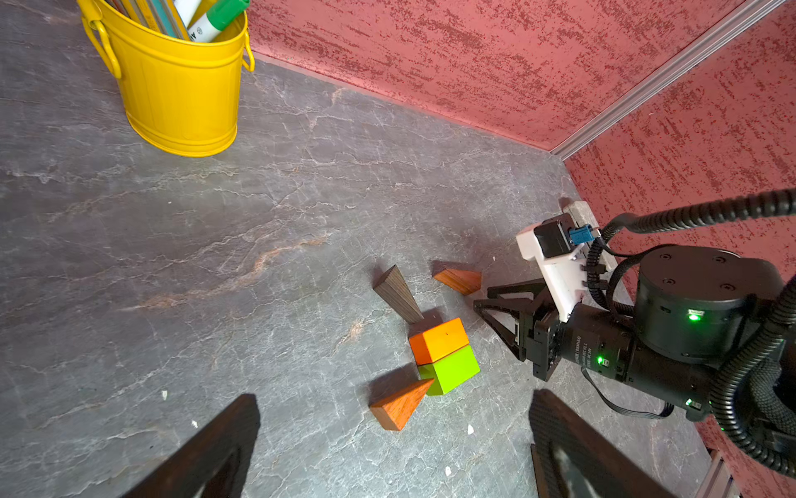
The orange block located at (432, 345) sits 21 cm from the gripper's fingertips.
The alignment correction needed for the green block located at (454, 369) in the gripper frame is 6 cm to the right and 16 cm down.
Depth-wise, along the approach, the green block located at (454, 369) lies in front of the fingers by 15 cm.
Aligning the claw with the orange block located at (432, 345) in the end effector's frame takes 4 cm to the right and 13 cm down.
